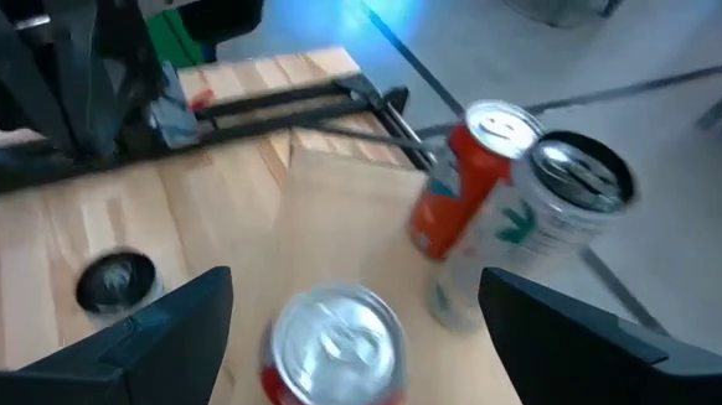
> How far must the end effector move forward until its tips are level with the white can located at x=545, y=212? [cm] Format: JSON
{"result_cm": 8.4}
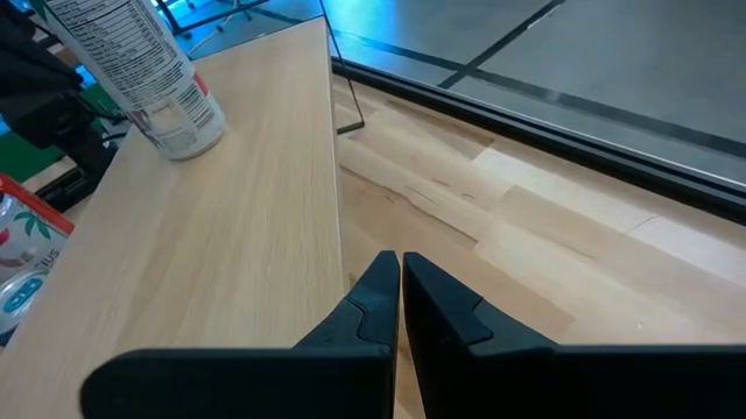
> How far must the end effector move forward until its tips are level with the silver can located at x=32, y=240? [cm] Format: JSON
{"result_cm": 19.1}
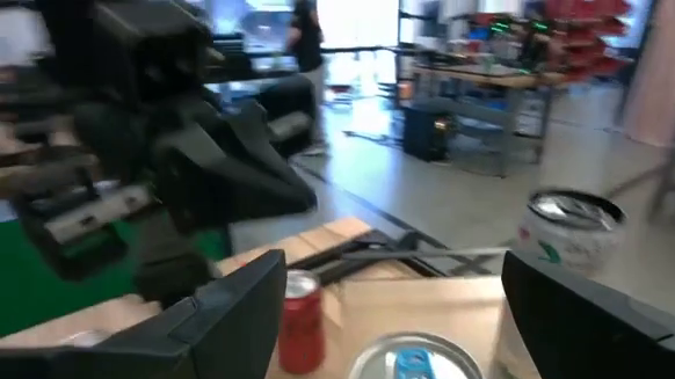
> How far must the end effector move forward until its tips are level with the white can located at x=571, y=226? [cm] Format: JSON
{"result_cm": 9.4}
